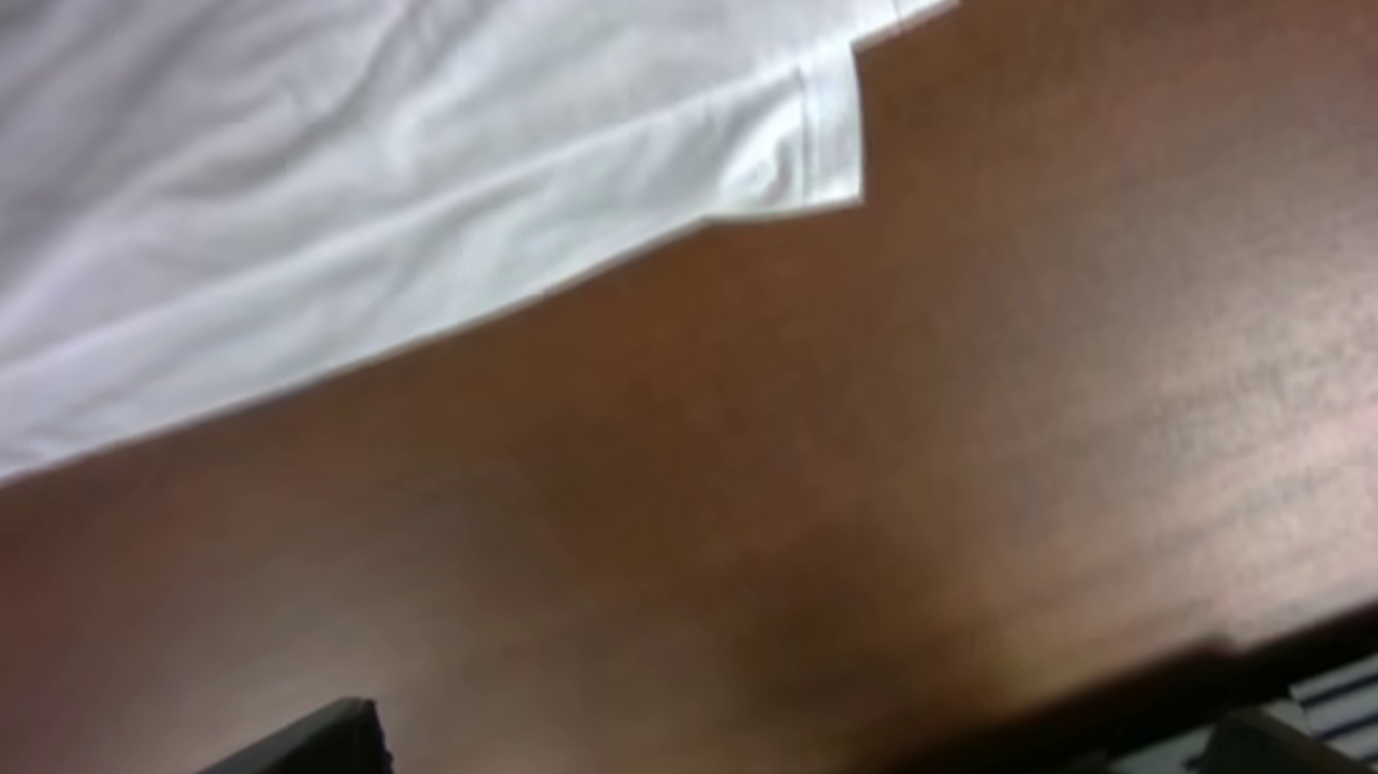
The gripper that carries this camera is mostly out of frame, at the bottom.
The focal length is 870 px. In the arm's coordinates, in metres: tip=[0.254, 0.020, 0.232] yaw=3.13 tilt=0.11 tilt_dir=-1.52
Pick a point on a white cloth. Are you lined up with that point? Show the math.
White cloth: pixel (298, 153)
Going straight down, the gripper lands at: (801, 321)
Offset right in the picture ≈ -0.180 m
Offset up in the picture ≈ 0.060 m
Picture right, in the arm's axes = (cos(yaw), sin(yaw)) = (cos(3.13), sin(3.13)) = (-1.000, 0.012)
Picture up, in the arm's axes = (-sin(yaw), cos(yaw)) = (-0.012, -1.000)
Move = offset right × picture right + offset up × picture up = -0.180 × (-1.000, 0.012) + 0.060 × (-0.012, -1.000) = (0.179, -0.062) m
Target = tip + move = (0.254, 0.020) + (0.179, -0.062) = (0.433, -0.042) m
Distance to move = √(0.179² + (-0.062)²) = 0.189 m
Lined up (within 0.02 m)? 0.189 ≥ 0.02, so no
